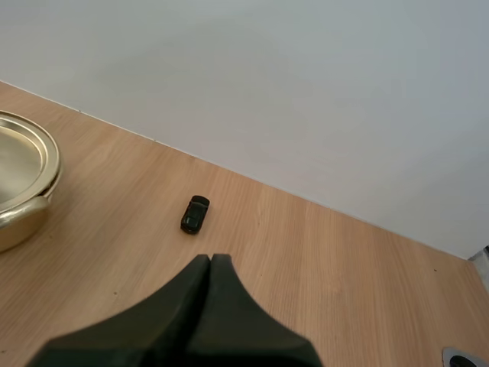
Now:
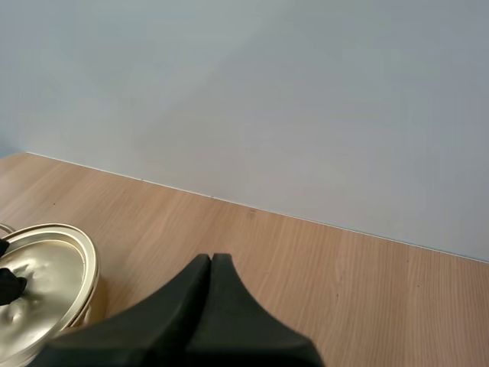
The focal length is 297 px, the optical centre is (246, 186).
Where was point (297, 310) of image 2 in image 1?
[229, 230]
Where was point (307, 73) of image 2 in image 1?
[276, 48]
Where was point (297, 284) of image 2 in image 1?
[229, 213]
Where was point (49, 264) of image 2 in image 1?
[1, 150]
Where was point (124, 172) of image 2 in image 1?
[60, 99]
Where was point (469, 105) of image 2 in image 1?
[364, 99]
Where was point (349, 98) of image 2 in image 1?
[298, 75]
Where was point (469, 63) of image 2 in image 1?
[370, 71]
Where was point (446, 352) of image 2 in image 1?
[324, 261]
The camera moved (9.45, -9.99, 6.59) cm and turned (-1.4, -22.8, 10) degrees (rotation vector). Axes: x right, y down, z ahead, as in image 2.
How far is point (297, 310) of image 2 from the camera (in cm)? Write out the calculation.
Match in image 1: (229, 230)
Lens distortion: small
Without the rotation = (229, 230) rotated by (1.4, 22.8, -10) degrees = (359, 217)
Disparity in y = 217 - 310 = -93 px
Pixels from centre = 217 - 186 = 31 px
Depth = (focal length * move down - pixels from centre * move ahead) / disparity = (297 * (-9.99) - 31 * 6.59) / (-93) = (-2967.03 - 204.29) / (-93) = -3171.32 / (-93) = 34.1 cm
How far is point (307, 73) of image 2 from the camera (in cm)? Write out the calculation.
Match in image 1: (276, 48)
Lens distortion: small
Without the rotation = (276, 48) rotated by (1.4, 22.8, -10) degrees = (378, 8)
Disparity in x = 378 - 307 = 71 px
Pixels from centre = 378 - 246 = 132 px
Depth = (focal length * move right - pixels from centre * move ahead) / disparity = (297 * 9.45 - 132 * 6.59) / 71 = (2806.65 - 869.88) / 71 = 1936.77 / 71 = 27.3 cm
